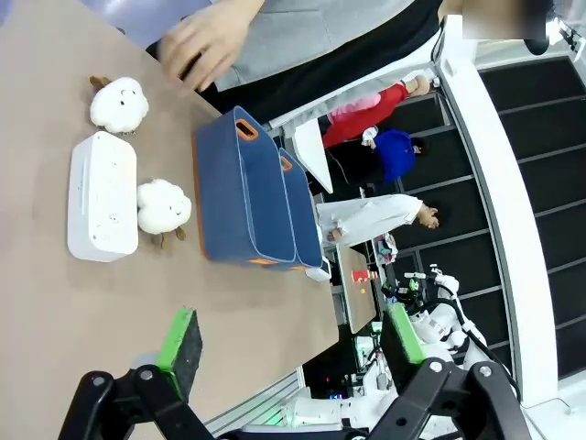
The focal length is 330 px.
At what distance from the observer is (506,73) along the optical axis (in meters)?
4.133

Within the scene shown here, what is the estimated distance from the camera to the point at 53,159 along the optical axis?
293mm

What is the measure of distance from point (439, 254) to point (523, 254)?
1263mm

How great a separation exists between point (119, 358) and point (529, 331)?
4.917 m

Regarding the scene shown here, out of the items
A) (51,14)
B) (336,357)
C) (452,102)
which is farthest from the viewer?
(452,102)

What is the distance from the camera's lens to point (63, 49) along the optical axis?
312mm

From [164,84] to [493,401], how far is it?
0.611 m

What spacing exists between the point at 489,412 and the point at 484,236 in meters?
4.993

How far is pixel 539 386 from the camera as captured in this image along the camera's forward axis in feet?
10.904

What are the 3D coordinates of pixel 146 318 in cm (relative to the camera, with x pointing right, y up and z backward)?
(-18.5, -11.9, -38.3)

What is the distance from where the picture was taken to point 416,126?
4971 millimetres

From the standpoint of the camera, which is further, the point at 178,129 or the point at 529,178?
the point at 529,178

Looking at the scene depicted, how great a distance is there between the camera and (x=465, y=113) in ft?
14.457

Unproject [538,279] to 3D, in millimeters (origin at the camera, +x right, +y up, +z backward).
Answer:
(3395, -747, -3650)

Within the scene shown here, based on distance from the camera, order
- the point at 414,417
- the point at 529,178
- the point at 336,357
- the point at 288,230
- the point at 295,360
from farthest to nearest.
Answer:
the point at 529,178 → the point at 336,357 → the point at 295,360 → the point at 288,230 → the point at 414,417

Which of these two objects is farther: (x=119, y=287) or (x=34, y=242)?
(x=119, y=287)

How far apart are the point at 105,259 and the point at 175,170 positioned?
229 millimetres

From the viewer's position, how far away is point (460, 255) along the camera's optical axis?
14.451 feet

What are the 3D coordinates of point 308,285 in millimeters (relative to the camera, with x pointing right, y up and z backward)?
(47, -183, -993)

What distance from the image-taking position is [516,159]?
3988mm

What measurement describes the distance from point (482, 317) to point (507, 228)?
130.2 cm

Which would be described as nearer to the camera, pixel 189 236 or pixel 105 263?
pixel 105 263

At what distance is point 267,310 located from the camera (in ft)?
2.296
